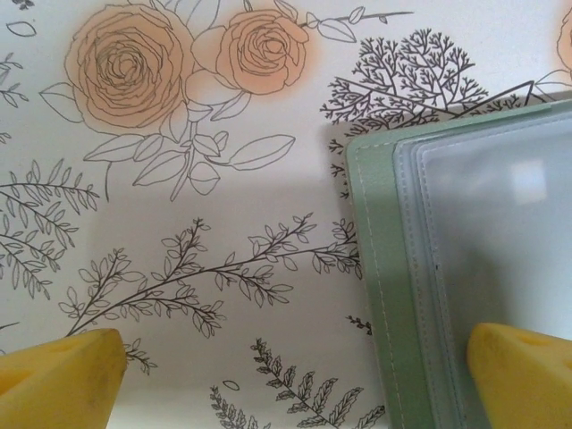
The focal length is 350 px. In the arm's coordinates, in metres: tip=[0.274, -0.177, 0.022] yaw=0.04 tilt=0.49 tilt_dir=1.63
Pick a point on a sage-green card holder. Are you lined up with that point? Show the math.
Sage-green card holder: at (461, 201)
Where the gripper would land: (295, 332)
Offset right in the picture ≈ 0.048 m
Offset up in the picture ≈ 0.038 m
Picture right, in the arm's axes = (cos(yaw), sin(yaw)) = (cos(0.04), sin(0.04)) = (0.999, 0.040)
Picture up, in the arm's axes = (-sin(yaw), cos(yaw)) = (-0.040, 0.999)
Move = offset right × picture right + offset up × picture up = 0.048 × (0.999, 0.040) + 0.038 × (-0.040, 0.999) = (0.046, 0.040) m
Goal = tip + move = (0.274, -0.177) + (0.046, 0.040) = (0.320, -0.137) m
Length of the move = √(0.046² + 0.040²) = 0.061 m
Lined up (within 0.02 m)? 0.061 ≥ 0.02, so no
